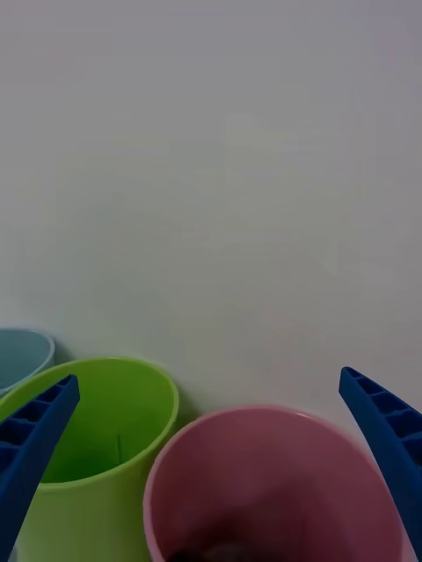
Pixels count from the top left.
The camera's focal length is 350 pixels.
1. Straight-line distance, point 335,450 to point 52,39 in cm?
42.7 centimetres
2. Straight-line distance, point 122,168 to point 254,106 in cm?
13.0 centimetres
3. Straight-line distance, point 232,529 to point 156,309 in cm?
21.4 centimetres
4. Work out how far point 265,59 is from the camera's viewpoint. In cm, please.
23.3 centimetres
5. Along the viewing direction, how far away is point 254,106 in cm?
24.6 centimetres
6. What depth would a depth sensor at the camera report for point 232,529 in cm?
31.2 centimetres
